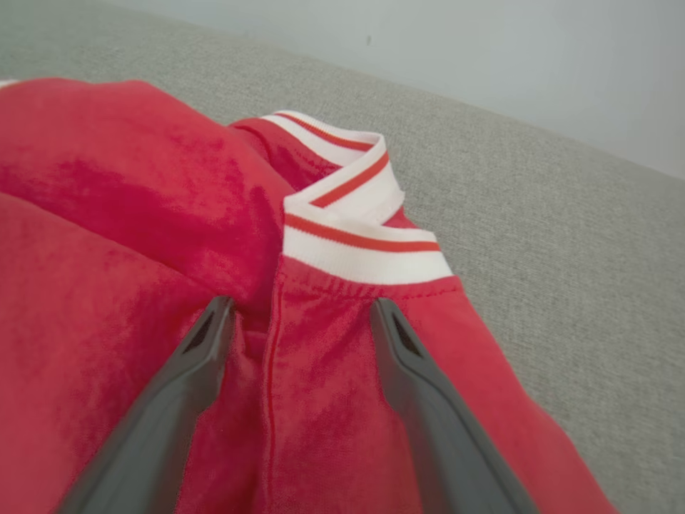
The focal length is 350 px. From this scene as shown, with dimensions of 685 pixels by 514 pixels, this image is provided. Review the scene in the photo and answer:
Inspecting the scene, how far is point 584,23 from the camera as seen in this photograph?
15.39 inches

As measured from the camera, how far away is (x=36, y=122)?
90 mm

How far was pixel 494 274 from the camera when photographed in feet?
0.539

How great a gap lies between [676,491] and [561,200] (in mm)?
138

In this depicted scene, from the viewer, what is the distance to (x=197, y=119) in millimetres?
105

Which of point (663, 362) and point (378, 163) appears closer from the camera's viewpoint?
point (378, 163)

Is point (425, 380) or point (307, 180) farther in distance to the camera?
point (307, 180)

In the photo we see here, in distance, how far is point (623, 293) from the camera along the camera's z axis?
17.7 centimetres

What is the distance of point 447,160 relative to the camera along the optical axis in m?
0.204

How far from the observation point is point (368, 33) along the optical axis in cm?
45.4

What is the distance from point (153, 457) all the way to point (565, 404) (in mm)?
143

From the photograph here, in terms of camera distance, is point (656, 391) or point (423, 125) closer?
point (656, 391)

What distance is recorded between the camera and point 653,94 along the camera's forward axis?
435mm

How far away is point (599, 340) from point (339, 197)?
13.2 centimetres

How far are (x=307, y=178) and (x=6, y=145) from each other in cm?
8.9

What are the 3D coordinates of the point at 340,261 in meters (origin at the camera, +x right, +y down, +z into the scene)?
(-0.001, 0.001, 0.101)

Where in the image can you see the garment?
(30, 300)

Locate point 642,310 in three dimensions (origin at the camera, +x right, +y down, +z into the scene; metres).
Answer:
(0.139, 0.025, 0.174)
